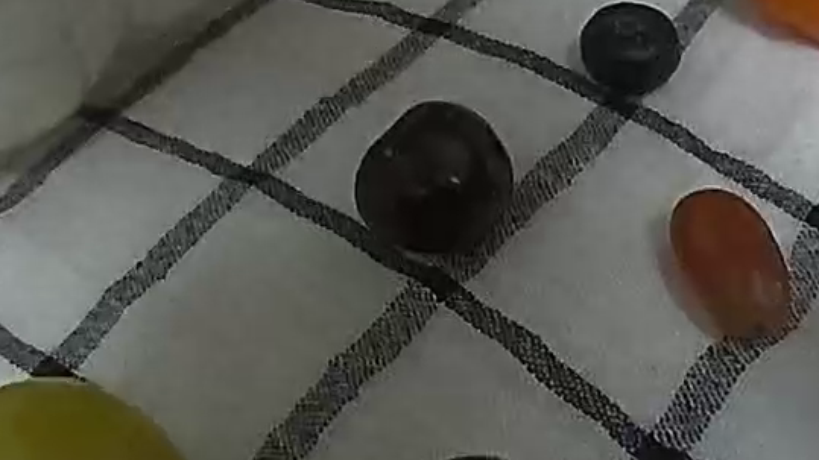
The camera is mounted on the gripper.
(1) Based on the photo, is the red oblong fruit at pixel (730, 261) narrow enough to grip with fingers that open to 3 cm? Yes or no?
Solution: yes
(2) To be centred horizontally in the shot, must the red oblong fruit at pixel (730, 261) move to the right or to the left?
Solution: left
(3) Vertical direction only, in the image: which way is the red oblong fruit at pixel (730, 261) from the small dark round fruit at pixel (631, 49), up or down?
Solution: down
